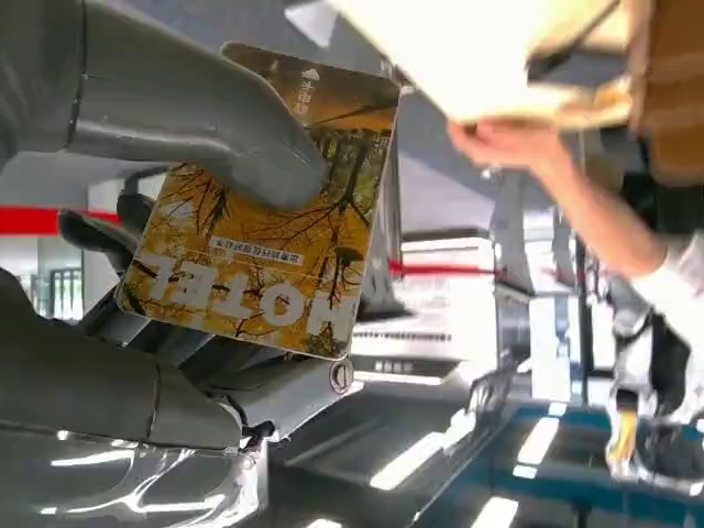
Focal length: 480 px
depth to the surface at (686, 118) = 21 centimeters.
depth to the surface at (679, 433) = 192 centimeters.
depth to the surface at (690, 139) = 22 centimeters.
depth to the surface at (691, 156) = 22 centimeters.
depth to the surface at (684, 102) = 20 centimeters.
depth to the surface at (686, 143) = 22 centimeters.
